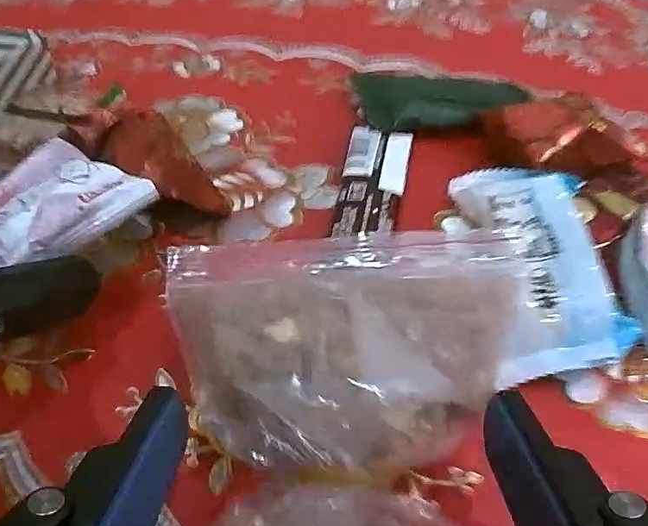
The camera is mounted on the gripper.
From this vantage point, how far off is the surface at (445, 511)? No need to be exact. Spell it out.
five inches
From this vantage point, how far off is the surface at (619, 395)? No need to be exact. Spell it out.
six inches
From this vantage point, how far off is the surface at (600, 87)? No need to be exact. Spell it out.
eleven inches
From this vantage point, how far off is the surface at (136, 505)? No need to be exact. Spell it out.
three inches
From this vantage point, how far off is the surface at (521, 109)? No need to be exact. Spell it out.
eight inches
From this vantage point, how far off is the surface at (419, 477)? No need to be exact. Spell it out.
five inches
